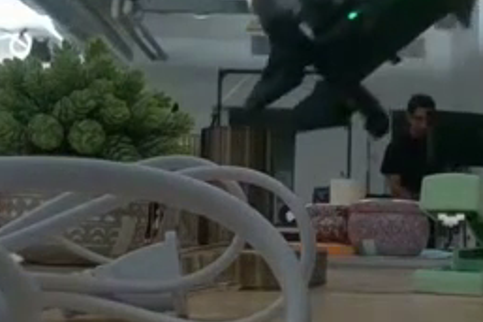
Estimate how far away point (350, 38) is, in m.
0.53
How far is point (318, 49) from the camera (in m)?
0.54
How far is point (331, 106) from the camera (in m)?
0.58
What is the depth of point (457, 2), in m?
0.50
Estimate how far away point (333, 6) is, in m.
0.56
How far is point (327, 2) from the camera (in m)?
0.57
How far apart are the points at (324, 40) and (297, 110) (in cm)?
8.5
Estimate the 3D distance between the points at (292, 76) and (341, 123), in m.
0.08
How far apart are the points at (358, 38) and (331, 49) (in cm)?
2.5
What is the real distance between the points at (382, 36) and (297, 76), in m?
0.08
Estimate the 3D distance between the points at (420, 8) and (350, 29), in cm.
6.0
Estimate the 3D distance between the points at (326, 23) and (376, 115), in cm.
9.9
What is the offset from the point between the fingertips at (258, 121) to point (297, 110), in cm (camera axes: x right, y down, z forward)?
3.8, -1.2, 0.7
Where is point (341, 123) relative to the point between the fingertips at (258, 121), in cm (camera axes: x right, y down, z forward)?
7.9, 0.3, -1.5
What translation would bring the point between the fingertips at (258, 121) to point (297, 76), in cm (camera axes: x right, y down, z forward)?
3.7, -3.5, -6.2
